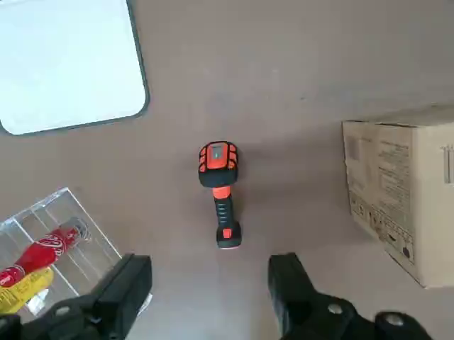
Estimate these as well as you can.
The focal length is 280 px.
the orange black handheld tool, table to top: 95 mm.
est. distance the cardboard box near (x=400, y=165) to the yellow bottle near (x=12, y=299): 629 mm.
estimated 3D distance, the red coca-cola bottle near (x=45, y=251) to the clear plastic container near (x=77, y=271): 160 mm.
